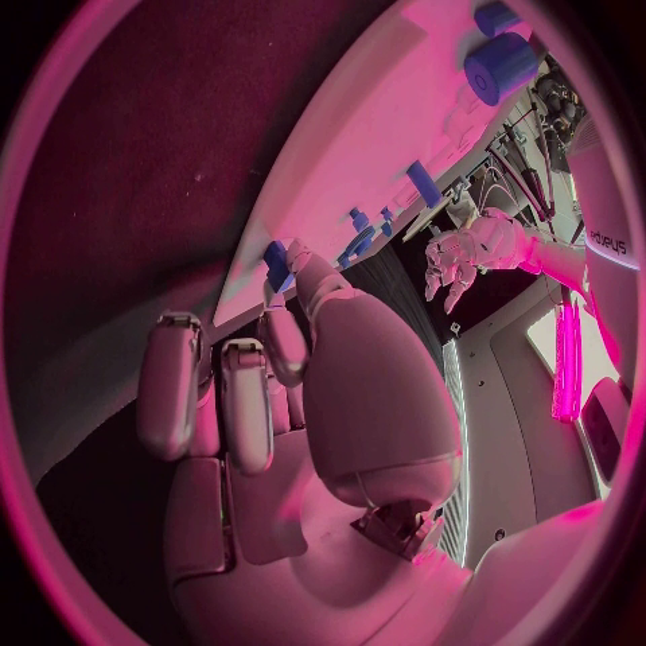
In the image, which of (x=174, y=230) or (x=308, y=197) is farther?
(x=308, y=197)

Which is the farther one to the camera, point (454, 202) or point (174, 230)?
point (454, 202)

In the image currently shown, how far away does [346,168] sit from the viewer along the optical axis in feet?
0.269

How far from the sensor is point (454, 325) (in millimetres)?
2355

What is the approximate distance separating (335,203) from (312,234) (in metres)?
0.029

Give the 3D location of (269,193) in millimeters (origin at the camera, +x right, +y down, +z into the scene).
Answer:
(-24, -51, 79)

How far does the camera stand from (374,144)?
73 mm

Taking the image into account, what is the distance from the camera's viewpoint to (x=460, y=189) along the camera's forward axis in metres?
0.988

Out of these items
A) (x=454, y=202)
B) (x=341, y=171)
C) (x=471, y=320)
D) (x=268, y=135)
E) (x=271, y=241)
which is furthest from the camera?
(x=471, y=320)

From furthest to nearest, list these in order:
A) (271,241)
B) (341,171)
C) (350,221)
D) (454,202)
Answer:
(454,202) > (350,221) > (271,241) > (341,171)

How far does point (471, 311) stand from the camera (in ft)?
7.289

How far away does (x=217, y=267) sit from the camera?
10.6 centimetres

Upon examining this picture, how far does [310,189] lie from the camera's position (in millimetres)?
79

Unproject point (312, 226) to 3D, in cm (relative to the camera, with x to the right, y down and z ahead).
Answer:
(-0.4, -5.4, 12.2)

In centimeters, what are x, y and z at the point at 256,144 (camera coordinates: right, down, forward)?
(-2.5, -5.8, 5.8)

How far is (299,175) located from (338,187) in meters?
0.033

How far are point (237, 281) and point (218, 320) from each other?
2.22 inches

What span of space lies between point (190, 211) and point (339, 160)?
2.75 inches

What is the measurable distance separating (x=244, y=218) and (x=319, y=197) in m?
0.043

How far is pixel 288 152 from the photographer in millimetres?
66

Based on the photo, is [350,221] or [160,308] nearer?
[160,308]

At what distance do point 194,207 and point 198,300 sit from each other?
0.071 m

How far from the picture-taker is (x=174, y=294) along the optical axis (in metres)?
0.090
